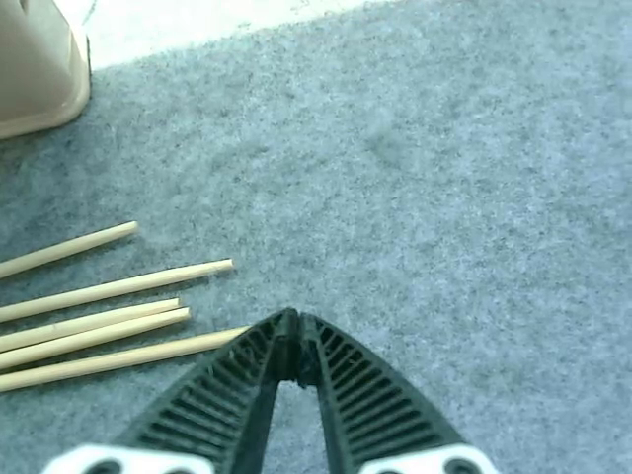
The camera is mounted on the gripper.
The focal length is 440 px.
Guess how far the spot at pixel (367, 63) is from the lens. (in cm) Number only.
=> 22.0
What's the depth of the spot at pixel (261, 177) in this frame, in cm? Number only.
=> 19.5
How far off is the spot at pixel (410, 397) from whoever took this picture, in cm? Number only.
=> 9.0
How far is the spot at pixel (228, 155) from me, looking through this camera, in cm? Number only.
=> 20.0
